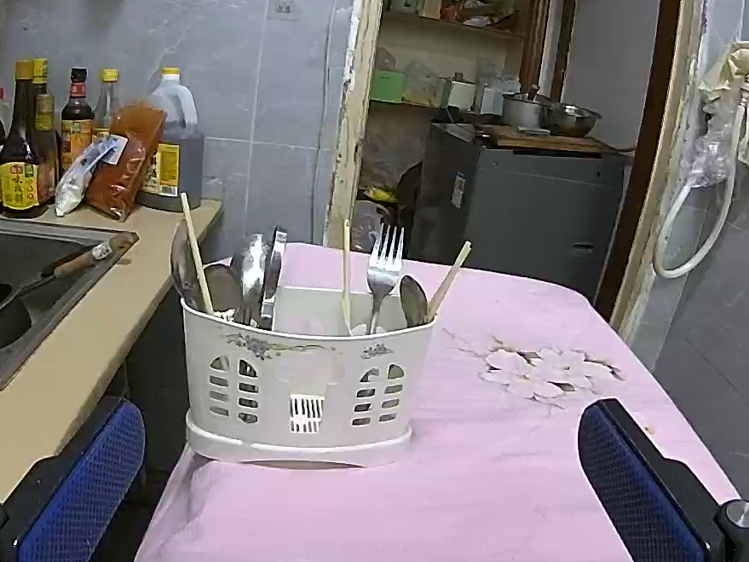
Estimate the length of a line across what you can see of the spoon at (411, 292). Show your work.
Physical span ≈ 4.0 cm
Edges: (406, 274), (421, 325)
Span in the image = √((421 - 406)² + (325 - 274)²) = 53 px
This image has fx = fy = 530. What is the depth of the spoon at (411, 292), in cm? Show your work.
Depth = focal length × physical span / span in the image = 530 × 4.0 / 53 = 40.0 cm
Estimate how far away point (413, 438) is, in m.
0.445
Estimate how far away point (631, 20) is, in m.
1.418
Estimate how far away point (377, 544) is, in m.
0.324
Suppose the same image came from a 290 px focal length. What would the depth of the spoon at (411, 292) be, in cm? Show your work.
Depth = focal length × physical span / span in the image = 290 × 4.0 / 53 = 21.9 cm
